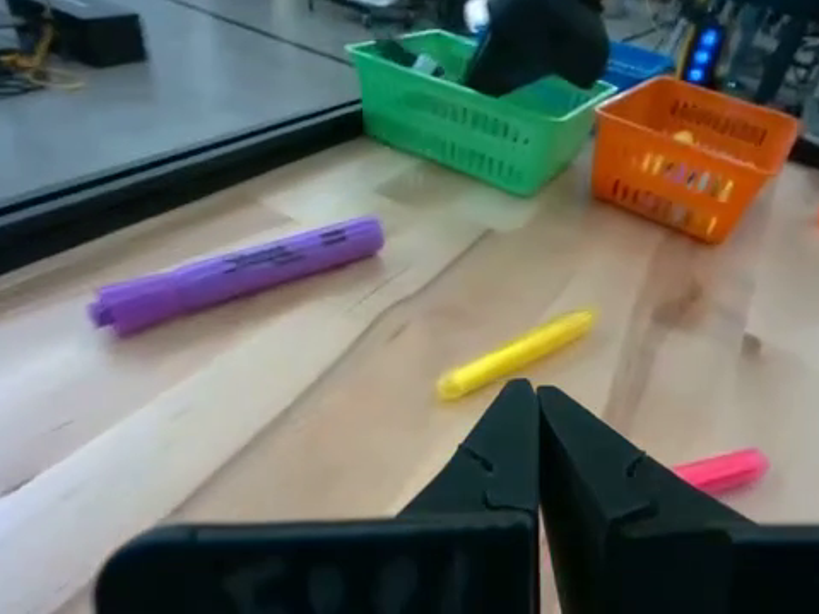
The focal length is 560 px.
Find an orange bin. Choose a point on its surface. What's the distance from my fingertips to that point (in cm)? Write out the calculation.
Where the fingertips would meet: at (541, 408), depth ≈ 11.0 cm
Orange bin: at (665, 168), depth ≈ 32.6 cm
Forward = object depth - fingertip depth = 32.6 - 11.0 = 21.6 cm
Right of the fingertips ≈ 9.3 cm
Down from the fingertips ≈ -10.3 cm
Distance = √(forward² + right² + down²) = √(21.6² + 9.3² + (-10.3)²) = 25.7 cm
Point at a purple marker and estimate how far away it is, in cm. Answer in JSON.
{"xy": [146, 300], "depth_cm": 20.1}
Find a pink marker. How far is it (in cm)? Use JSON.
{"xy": [727, 471], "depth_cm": 19.5}
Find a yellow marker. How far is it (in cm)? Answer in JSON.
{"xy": [566, 329], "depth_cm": 23.9}
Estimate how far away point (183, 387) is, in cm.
19.0
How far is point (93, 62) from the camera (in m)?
2.440
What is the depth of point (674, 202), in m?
0.337
